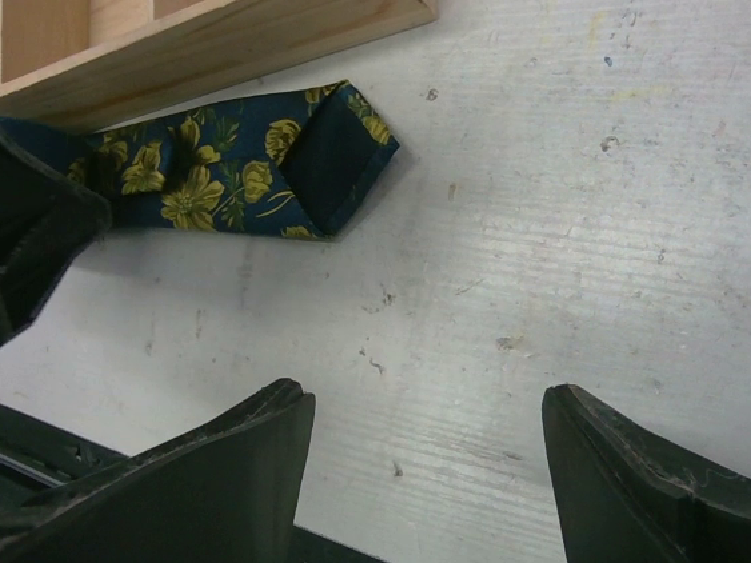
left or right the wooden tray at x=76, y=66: Left.
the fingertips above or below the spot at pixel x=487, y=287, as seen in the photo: Below.
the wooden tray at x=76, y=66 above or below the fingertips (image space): Above.
